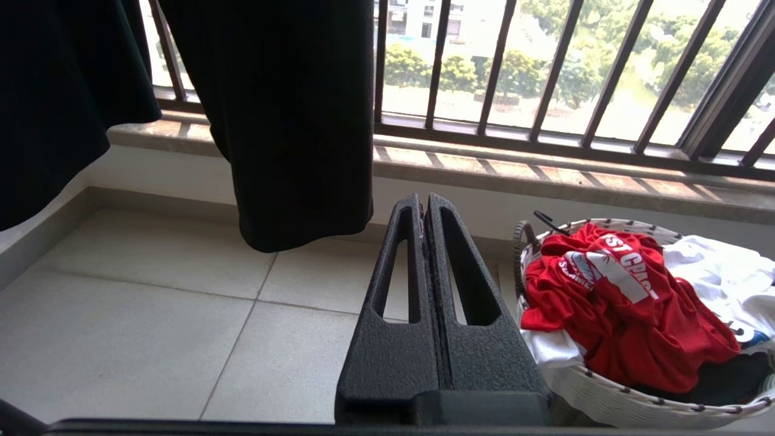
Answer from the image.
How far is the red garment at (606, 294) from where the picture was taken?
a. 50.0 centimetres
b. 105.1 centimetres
a
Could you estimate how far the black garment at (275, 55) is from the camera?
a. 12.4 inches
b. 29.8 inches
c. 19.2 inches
a
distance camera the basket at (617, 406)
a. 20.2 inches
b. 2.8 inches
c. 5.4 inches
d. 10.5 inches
a
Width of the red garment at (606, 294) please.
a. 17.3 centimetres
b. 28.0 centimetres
a
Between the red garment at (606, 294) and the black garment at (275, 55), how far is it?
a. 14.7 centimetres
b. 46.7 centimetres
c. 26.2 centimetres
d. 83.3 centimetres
b
